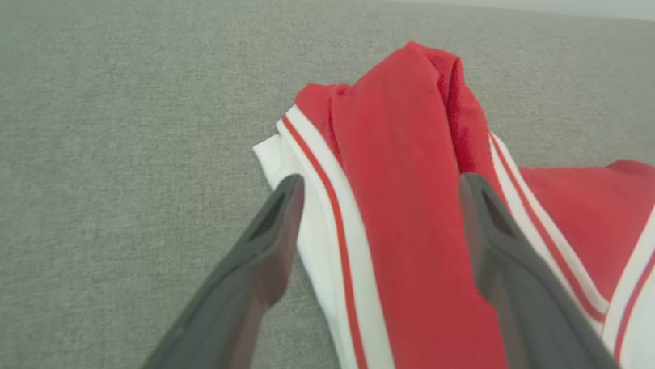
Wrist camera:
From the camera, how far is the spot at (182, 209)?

19.1 cm

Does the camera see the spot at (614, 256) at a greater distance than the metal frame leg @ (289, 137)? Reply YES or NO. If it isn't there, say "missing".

missing

